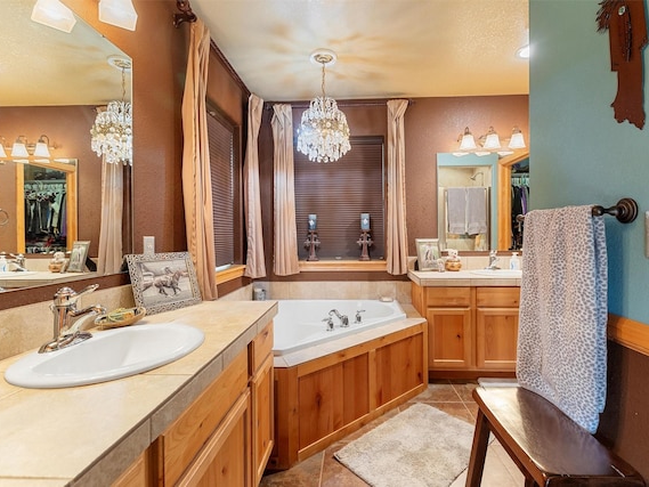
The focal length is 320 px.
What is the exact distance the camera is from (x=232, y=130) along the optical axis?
303 cm

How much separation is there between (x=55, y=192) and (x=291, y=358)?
4.36ft

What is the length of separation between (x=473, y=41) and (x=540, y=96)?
131 cm

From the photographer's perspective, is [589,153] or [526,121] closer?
[589,153]

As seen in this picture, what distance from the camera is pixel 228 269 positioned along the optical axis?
2.69 metres

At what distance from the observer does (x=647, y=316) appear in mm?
807

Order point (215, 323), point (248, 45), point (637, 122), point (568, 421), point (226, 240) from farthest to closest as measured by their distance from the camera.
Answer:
1. point (226, 240)
2. point (248, 45)
3. point (215, 323)
4. point (568, 421)
5. point (637, 122)

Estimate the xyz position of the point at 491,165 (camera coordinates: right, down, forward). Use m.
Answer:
(1.70, -0.79, 3.13)

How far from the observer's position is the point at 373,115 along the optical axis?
3232 mm

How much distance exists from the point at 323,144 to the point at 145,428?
2.17m

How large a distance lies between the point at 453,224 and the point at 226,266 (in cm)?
225

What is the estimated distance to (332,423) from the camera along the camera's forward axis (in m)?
1.91

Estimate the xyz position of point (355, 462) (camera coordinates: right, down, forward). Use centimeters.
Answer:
(17, 120, 173)

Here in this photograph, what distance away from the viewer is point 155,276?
1573 mm

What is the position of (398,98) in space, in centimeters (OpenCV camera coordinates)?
(75, -146, 314)

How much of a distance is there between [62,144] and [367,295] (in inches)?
102

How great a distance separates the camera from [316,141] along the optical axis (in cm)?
245

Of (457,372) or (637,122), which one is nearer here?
(637,122)

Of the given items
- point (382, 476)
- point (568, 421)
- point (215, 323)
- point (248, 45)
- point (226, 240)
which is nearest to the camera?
point (568, 421)

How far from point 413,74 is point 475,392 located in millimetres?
2538

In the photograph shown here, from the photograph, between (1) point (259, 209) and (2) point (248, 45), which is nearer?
(2) point (248, 45)

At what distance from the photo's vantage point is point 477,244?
3.17m

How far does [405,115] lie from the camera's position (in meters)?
3.20
